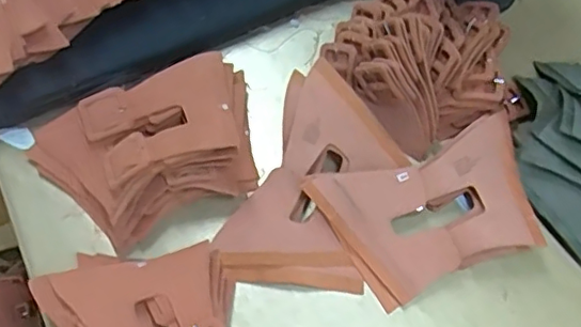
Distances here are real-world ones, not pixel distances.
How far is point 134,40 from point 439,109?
1.153 feet

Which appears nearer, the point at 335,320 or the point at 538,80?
the point at 335,320

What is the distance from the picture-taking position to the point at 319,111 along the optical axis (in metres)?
0.650

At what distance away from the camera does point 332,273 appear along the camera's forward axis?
0.627m

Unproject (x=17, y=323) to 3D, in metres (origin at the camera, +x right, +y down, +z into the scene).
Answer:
(-0.514, 0.300, 1.167)

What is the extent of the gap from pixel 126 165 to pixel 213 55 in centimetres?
17.9

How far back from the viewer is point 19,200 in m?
0.675

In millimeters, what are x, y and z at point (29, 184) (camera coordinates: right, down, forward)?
(-285, 23, 678)

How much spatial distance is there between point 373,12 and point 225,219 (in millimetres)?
289

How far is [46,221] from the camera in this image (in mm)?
657

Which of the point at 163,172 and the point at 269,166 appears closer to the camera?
the point at 163,172

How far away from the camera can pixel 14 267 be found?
3.984ft

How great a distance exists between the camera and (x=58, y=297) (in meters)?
0.589

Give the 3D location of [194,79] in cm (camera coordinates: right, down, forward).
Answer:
(-10.3, -9.0, 66.7)

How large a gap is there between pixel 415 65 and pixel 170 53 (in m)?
0.277

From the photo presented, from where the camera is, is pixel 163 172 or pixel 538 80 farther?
pixel 538 80

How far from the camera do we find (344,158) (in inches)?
25.76

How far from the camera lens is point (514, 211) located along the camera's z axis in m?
0.614

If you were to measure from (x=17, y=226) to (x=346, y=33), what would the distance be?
41.7 cm

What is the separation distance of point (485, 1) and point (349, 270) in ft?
1.122

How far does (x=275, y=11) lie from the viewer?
755mm
